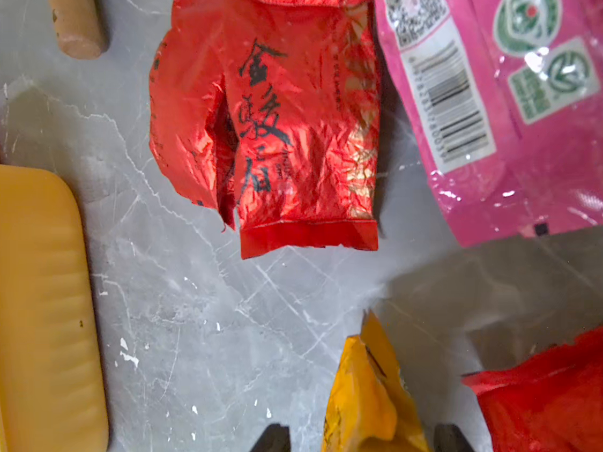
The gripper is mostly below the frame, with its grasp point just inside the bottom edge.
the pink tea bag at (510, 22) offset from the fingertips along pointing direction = 1 inch
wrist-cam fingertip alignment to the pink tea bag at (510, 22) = 1 inch to the right, then 4 inches up
